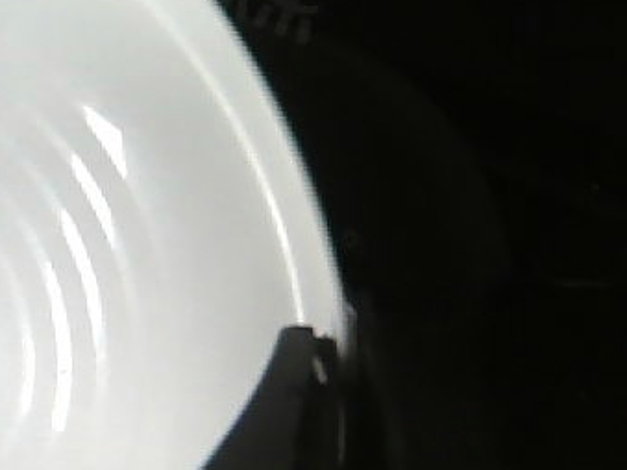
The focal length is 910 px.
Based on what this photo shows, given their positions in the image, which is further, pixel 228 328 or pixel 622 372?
pixel 622 372

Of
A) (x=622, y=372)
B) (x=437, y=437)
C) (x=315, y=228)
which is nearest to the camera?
(x=437, y=437)

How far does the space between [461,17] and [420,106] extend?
0.02 m

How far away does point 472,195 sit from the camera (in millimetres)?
178

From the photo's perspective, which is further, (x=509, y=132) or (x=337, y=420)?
(x=509, y=132)

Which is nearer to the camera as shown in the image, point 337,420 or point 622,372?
point 337,420

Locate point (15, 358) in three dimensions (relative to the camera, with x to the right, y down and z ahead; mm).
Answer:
(-47, 19, 150)

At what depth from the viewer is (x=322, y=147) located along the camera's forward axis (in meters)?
0.19

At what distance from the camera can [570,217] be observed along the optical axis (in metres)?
0.17

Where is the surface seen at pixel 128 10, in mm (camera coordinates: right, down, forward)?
(-28, -33, 134)

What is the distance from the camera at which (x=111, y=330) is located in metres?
0.15

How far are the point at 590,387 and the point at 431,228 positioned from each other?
0.04 m

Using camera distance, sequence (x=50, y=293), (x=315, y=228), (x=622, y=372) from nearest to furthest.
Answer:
(x=315, y=228), (x=50, y=293), (x=622, y=372)

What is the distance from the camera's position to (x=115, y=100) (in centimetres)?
13.9

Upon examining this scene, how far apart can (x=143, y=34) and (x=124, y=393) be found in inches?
2.21

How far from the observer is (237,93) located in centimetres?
13.1

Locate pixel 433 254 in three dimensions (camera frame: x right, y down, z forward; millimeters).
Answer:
(24, 4, 180)

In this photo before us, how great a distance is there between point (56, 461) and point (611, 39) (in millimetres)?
122

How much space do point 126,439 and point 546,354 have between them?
0.254 ft

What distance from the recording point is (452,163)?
0.18 meters

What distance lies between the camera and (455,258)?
178mm

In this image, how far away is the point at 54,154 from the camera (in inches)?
5.66

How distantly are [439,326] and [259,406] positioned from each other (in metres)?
0.09
